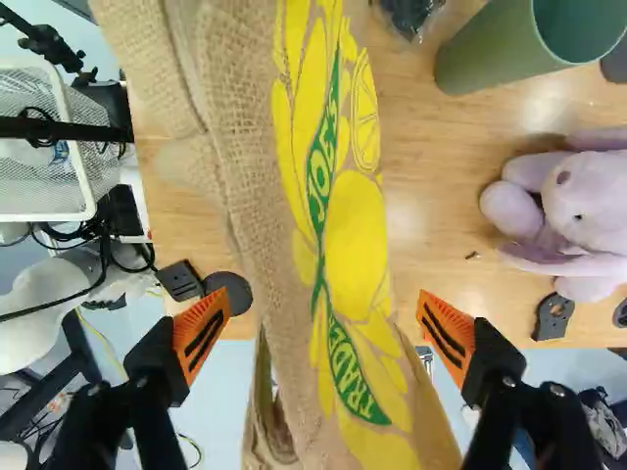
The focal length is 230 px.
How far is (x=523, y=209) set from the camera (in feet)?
1.068

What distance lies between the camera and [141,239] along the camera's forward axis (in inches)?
22.08

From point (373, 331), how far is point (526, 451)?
1926 mm

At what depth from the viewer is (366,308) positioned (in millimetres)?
281

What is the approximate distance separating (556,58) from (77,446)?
1.132ft

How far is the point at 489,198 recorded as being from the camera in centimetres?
34.8

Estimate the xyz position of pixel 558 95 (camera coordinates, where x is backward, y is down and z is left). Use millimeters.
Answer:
(-318, -212, -337)

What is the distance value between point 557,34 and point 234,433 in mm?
2216

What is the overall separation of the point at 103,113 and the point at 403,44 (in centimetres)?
47.4

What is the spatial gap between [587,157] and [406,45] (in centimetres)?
24.5

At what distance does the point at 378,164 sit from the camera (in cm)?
29.5

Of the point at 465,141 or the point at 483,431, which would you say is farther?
the point at 465,141

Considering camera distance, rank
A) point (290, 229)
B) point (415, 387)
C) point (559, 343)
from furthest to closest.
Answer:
point (559, 343) > point (415, 387) > point (290, 229)

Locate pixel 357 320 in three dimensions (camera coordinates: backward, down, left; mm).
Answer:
(-237, 77, -36)

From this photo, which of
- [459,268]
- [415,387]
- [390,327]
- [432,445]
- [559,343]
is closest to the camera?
[432,445]

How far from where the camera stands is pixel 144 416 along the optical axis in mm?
91

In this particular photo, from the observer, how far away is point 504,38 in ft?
0.604

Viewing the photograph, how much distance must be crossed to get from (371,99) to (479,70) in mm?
112

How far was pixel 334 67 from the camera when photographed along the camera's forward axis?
0.547 ft

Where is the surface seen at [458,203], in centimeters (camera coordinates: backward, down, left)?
(-37.1, -6.6, -21.7)

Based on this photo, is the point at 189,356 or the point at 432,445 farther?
the point at 432,445

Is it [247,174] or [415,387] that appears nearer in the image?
[247,174]

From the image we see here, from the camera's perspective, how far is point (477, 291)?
43.3 cm
